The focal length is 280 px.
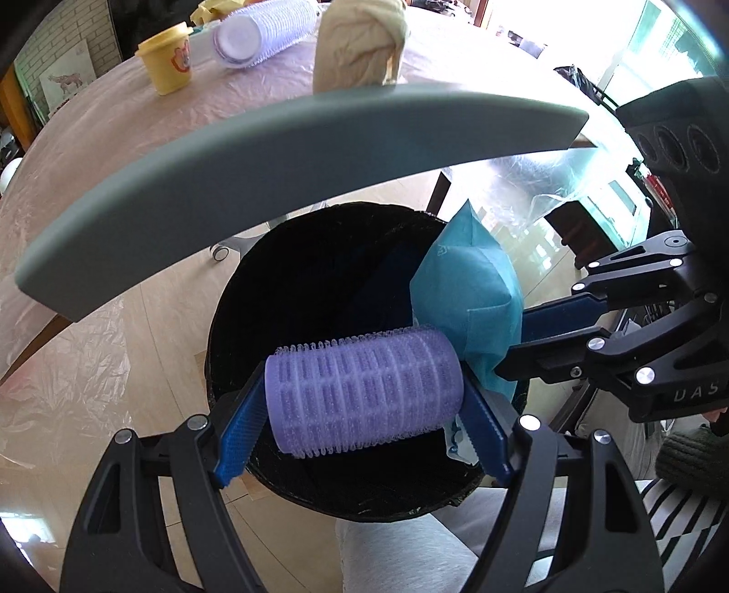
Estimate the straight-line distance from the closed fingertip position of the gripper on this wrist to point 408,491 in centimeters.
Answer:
9.4

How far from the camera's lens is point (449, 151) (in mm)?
100

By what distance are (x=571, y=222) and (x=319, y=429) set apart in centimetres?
74.7

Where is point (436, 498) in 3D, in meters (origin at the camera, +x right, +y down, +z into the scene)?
(0.046, 0.122, 0.136)

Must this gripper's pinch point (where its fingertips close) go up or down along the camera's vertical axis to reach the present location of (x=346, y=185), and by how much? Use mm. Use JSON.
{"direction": "up", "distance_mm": 75}

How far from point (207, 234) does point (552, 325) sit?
154 millimetres

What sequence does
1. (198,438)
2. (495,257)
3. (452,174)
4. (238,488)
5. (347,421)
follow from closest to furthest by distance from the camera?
(198,438) → (347,421) → (495,257) → (452,174) → (238,488)

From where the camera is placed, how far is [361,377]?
9.0 cm

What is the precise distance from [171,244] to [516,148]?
0.161m

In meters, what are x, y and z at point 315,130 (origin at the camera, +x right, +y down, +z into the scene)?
(-0.013, -0.047, 0.067)

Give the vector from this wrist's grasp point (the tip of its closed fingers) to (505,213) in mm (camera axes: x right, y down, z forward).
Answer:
(260, -191, 313)

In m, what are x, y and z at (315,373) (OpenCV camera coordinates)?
(-0.016, 0.025, 0.090)

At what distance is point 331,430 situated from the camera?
83 millimetres

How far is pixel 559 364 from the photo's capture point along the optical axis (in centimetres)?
8.7

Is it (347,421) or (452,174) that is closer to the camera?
(347,421)

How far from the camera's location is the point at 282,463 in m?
0.149

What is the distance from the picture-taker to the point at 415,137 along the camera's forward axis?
86 millimetres

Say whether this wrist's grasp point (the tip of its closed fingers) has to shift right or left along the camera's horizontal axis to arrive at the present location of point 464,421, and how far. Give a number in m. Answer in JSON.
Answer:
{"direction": "right", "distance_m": 0.039}

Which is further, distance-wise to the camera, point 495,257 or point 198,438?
point 495,257

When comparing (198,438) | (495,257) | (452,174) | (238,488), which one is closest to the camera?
(198,438)

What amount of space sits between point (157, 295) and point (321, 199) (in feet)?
3.682

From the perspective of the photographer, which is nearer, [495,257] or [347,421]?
[347,421]

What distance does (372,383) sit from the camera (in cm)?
8.9

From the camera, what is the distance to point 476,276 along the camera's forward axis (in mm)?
105

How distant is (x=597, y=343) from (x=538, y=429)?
43 millimetres

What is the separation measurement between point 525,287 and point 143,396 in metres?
1.535

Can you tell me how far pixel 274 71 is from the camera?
0.340 ft
